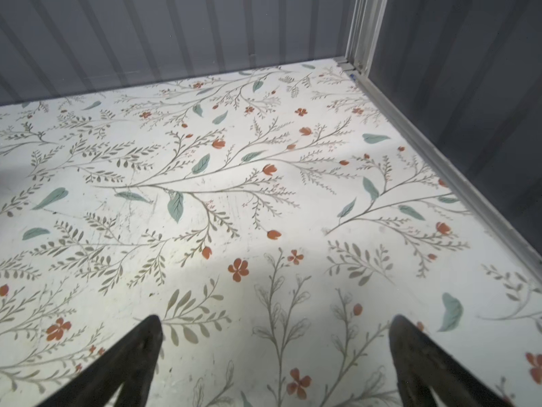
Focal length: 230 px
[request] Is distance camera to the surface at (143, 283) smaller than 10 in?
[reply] Yes.
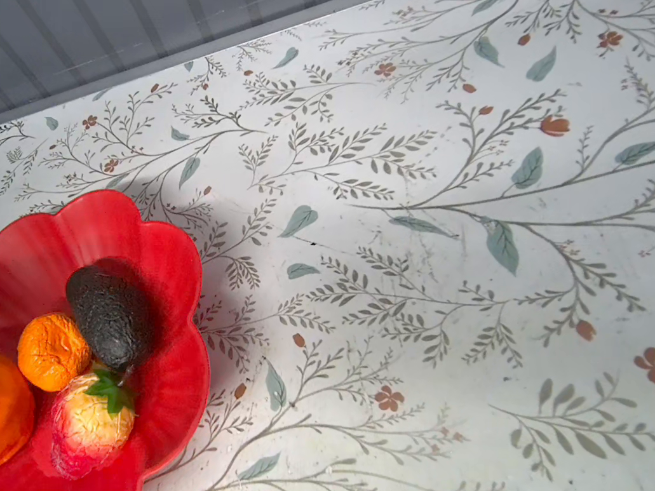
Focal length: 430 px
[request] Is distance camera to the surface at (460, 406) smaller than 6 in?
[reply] No.
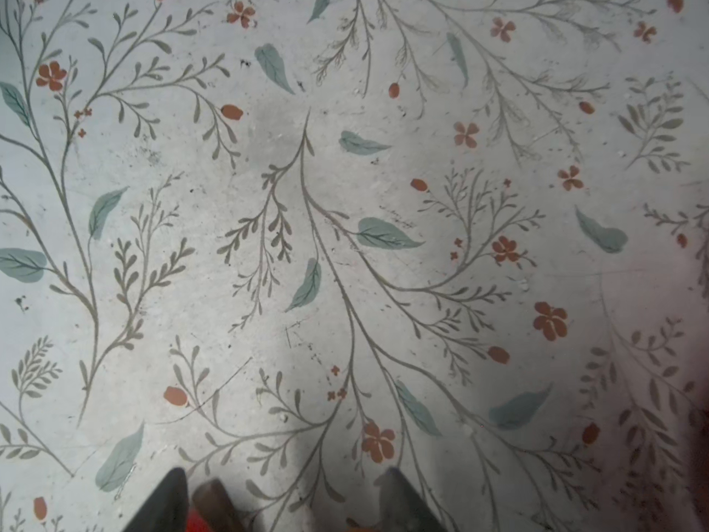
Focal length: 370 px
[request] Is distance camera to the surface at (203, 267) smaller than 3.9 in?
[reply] No.
